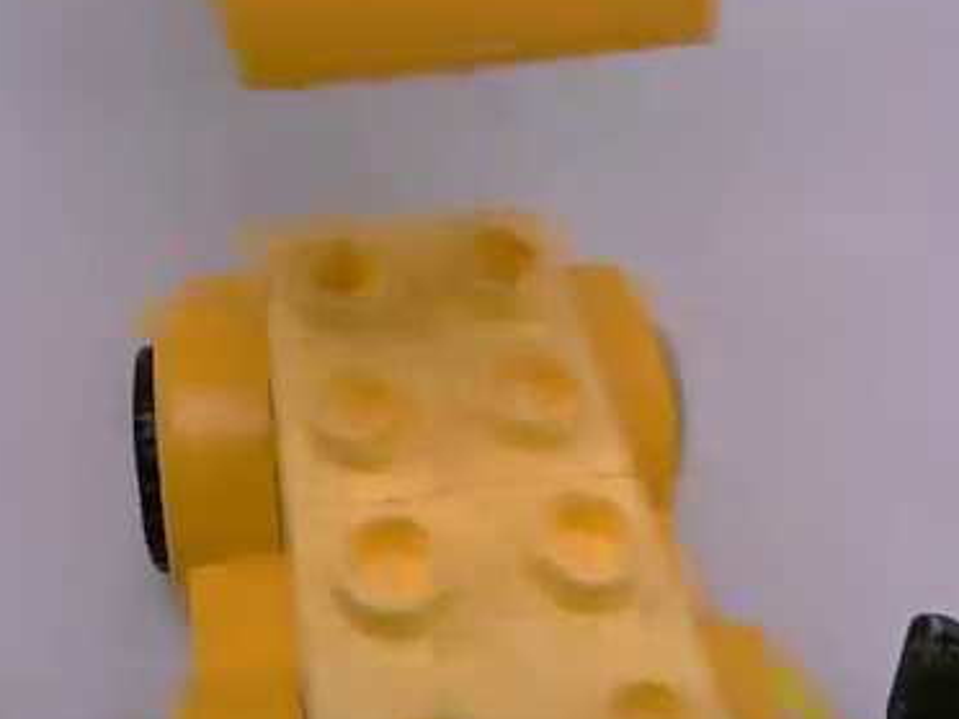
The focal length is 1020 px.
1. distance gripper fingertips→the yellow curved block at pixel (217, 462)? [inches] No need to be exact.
1 in
